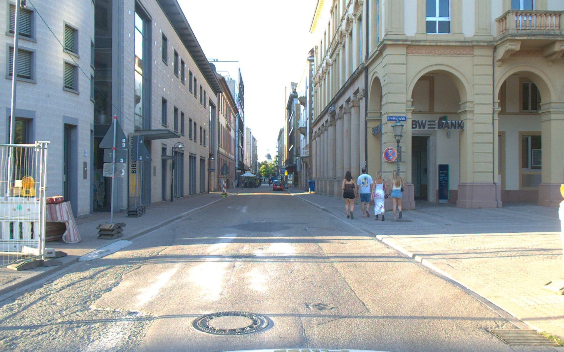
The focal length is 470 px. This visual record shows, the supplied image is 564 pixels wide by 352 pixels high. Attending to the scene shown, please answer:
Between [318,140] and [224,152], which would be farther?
[224,152]

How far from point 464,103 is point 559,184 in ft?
17.8

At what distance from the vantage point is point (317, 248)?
10.00 metres

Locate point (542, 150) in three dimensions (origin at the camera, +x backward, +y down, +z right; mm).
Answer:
(-21972, -1022, 11879)

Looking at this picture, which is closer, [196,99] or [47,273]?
[47,273]

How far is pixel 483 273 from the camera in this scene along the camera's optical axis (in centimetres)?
731

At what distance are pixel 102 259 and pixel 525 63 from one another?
19665 millimetres

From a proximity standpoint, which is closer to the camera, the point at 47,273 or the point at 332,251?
the point at 47,273

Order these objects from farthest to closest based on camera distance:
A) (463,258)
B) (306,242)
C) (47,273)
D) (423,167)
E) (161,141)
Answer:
(423,167) → (161,141) → (306,242) → (463,258) → (47,273)

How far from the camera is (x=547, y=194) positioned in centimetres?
2154

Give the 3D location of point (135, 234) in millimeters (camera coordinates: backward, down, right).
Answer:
(-12833, 1594, -4094)

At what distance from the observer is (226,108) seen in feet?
236

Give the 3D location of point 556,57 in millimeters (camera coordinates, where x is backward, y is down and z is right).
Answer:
(-20773, -4827, 11824)

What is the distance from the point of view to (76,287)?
22.2 feet

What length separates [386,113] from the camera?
21.1 meters

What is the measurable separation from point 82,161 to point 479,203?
53.5 ft

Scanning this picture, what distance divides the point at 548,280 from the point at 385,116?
15.1 m

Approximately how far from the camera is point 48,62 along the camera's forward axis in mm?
15021

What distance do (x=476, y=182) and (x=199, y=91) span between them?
28.3 metres

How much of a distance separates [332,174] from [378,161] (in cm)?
1417

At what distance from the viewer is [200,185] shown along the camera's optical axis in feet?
148

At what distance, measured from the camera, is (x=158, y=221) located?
16.7m

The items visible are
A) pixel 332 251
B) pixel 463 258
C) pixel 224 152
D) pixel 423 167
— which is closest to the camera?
pixel 463 258
